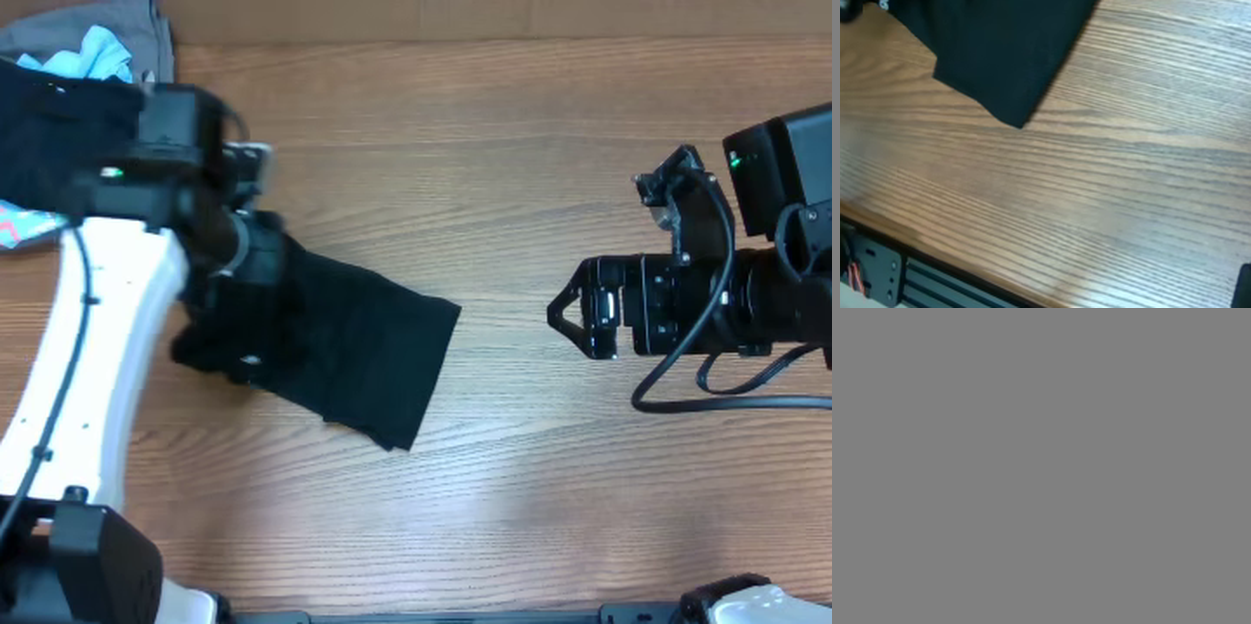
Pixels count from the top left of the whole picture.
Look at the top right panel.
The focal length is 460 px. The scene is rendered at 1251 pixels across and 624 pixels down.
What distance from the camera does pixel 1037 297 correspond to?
48.1 cm

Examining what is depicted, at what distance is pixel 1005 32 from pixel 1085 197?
0.171 metres

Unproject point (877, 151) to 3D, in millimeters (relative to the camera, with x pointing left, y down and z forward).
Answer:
(199, -3, 539)

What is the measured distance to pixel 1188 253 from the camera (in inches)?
16.23

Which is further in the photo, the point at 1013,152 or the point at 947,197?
the point at 947,197

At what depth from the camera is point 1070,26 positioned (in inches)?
15.74

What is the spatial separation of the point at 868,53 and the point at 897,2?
0.313 feet

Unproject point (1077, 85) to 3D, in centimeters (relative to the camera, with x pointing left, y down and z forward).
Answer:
(-2.9, -6.5, 42.8)

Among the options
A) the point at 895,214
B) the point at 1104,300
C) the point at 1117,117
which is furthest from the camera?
the point at 895,214

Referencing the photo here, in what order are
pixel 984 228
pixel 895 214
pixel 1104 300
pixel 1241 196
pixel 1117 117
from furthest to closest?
pixel 895 214
pixel 984 228
pixel 1104 300
pixel 1117 117
pixel 1241 196

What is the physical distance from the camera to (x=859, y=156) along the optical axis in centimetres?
55.3

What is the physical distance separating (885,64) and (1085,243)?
11.69 inches

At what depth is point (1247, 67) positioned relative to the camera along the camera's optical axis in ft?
1.213

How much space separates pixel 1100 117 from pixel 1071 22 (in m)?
0.090

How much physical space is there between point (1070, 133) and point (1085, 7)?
0.380 ft

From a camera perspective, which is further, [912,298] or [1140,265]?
[912,298]

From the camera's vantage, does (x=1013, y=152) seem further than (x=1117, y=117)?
Yes

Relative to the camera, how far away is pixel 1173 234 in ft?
1.362

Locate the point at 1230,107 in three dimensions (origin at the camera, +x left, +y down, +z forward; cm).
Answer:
(-14.8, -3.8, 37.9)

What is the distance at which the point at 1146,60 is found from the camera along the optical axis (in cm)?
39.9

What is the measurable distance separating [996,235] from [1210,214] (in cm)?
21.2

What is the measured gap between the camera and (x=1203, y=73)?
0.383 meters

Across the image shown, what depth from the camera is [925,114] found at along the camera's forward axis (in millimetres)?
503
